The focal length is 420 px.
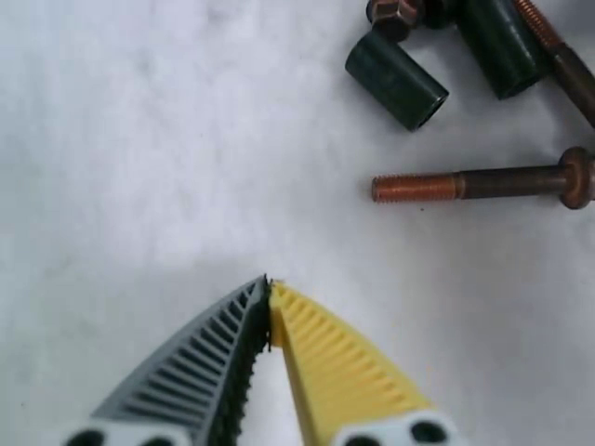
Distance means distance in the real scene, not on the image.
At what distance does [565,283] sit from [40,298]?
174 millimetres

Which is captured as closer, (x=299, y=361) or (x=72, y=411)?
(x=299, y=361)

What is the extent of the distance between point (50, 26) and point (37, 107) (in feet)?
0.10

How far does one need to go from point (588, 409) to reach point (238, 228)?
0.418 feet

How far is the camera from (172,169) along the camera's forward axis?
5.77 inches

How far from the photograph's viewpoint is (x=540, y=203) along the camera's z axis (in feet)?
0.47

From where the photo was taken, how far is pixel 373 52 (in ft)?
0.44

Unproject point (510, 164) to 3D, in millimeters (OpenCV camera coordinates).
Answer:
(75, -18, 144)

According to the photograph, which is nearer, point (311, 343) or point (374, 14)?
point (311, 343)

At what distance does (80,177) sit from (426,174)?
0.12 metres

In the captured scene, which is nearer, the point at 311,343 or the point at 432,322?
the point at 311,343

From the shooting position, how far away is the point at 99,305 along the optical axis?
141 millimetres

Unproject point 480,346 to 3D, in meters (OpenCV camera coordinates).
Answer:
(0.061, 0.041, 0.137)

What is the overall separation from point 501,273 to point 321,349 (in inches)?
2.99

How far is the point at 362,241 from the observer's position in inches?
5.57

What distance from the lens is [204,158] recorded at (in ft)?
0.48

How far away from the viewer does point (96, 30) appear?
156 millimetres

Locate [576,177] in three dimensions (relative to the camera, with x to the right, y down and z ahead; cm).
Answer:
(9.0, -1.3, 13.2)

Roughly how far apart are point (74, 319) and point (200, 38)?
0.350 ft

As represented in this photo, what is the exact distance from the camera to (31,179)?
0.15 m

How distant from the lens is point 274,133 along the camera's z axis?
147 mm
